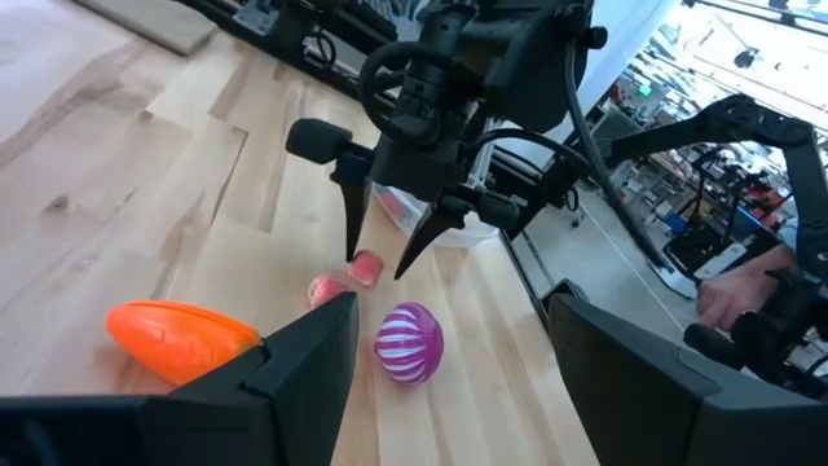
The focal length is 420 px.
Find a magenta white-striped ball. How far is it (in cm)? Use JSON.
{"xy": [409, 338], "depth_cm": 28.8}
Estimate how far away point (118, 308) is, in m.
0.215
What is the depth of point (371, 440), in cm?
26.3
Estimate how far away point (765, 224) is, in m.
3.519
